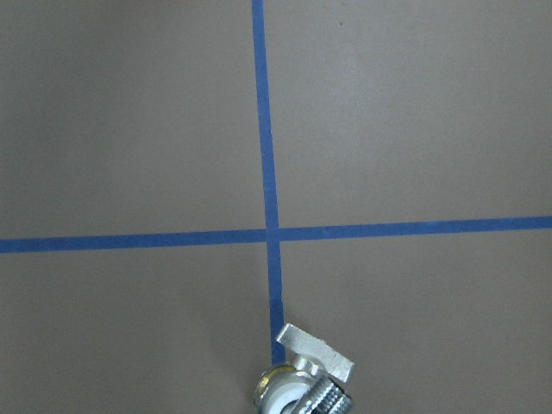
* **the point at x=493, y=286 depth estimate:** 30.4 centimeters
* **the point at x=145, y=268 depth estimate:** 29.2 centimeters
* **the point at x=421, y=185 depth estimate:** 32.1 centimeters
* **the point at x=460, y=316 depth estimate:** 29.7 centimeters
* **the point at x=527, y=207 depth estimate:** 32.2 centimeters
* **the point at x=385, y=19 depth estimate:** 35.6 centimeters
